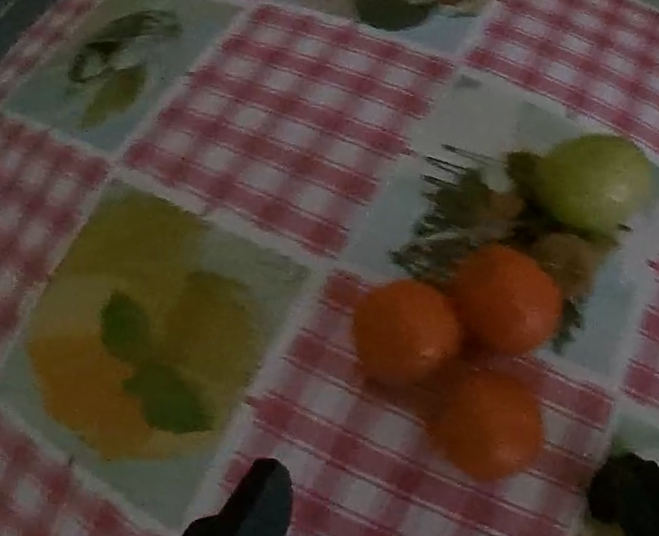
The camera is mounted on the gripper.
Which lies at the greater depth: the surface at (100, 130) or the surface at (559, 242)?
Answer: surface at (100, 130)
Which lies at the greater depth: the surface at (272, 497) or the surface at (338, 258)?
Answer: surface at (338, 258)
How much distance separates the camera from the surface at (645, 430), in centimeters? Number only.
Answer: 16.9
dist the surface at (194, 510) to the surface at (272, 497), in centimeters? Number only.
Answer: 9.4
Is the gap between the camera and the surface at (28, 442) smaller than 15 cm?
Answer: no
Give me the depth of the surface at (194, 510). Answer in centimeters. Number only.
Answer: 17.5
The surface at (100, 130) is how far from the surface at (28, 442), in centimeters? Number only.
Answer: 15.3
